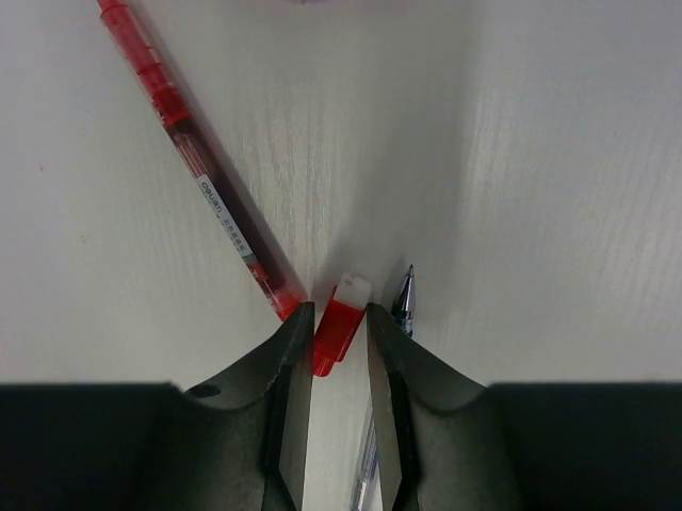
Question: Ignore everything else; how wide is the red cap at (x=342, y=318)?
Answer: Something like 0.5 in.

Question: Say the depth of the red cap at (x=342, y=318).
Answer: It's about 5.8 in away.

